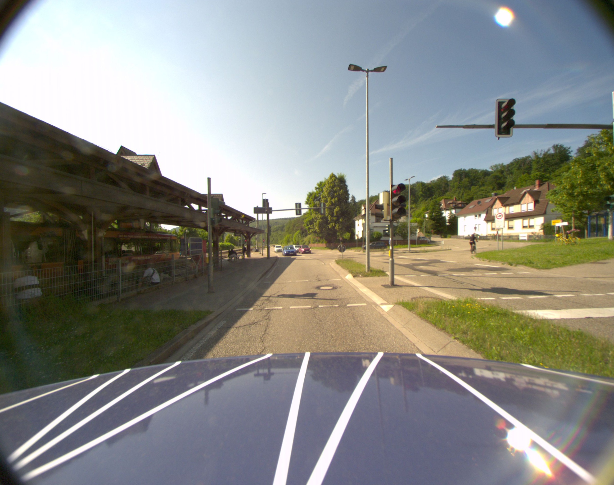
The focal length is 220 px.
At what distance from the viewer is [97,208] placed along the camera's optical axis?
20.5 ft

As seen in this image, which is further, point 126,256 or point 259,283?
point 126,256

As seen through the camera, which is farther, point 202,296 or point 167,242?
point 167,242

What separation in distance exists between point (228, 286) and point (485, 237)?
5925 cm

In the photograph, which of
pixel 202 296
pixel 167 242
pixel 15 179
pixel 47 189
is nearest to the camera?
pixel 15 179

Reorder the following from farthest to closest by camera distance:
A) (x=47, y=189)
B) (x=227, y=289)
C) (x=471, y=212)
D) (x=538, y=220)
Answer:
(x=471, y=212), (x=538, y=220), (x=227, y=289), (x=47, y=189)

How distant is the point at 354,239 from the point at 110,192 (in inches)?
1873

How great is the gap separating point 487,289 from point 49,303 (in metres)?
11.9

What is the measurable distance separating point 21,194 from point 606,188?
2767 cm

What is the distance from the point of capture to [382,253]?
3198cm

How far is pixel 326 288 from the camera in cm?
821

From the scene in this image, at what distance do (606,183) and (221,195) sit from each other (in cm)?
3000

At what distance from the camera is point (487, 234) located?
50.6m

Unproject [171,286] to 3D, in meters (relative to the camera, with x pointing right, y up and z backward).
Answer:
(-5.47, -1.65, -8.62)

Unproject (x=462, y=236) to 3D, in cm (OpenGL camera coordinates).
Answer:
(4159, 223, -5832)

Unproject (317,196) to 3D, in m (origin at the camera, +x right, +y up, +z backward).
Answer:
(2.15, 11.58, -52.17)

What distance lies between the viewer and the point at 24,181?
159 inches

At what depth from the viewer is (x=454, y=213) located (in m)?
75.2

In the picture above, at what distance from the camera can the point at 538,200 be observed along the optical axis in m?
41.0

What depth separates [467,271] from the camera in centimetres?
1166

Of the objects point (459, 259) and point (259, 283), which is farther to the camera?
point (459, 259)

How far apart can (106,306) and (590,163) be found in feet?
96.0

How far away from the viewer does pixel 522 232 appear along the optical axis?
43.1 meters
